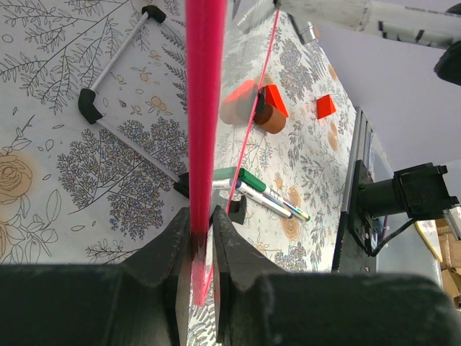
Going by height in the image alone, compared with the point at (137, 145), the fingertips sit lower.
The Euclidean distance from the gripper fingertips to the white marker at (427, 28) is 11.1 cm.
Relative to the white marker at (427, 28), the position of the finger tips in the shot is lower.
